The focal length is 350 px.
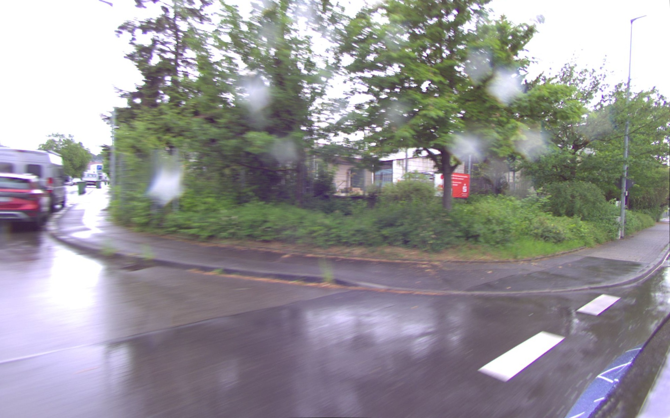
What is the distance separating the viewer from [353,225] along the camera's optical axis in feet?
28.1

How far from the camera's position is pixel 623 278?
7080mm

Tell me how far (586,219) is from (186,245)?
15.8m

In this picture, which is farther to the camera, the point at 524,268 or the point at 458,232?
the point at 458,232

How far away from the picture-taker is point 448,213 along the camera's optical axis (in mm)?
9704

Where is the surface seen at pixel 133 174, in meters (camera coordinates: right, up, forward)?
(-5.74, 0.87, 10.12)

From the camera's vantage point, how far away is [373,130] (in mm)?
8706

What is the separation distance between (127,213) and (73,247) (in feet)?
7.68

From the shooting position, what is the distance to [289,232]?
824 centimetres

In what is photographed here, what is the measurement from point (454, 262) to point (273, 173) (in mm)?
6172

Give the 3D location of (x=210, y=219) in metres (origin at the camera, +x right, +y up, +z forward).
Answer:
(-2.99, -0.35, 8.63)

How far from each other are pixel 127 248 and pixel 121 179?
440 cm

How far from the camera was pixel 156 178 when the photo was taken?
9.49 meters

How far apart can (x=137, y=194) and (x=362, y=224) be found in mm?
6474

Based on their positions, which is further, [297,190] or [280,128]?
[297,190]

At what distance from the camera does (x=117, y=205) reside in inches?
432

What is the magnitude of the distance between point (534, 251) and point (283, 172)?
8027 mm

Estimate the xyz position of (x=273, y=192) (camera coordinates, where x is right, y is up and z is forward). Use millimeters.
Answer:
(-1856, 390, 11280)

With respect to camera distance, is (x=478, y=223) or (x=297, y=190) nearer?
(x=478, y=223)

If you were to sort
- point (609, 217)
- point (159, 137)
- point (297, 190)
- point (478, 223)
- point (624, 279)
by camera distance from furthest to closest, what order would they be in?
point (609, 217) > point (159, 137) > point (297, 190) > point (478, 223) > point (624, 279)

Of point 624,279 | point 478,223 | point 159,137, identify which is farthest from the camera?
point 159,137

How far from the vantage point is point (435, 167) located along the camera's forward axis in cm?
1013

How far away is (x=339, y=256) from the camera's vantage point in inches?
311
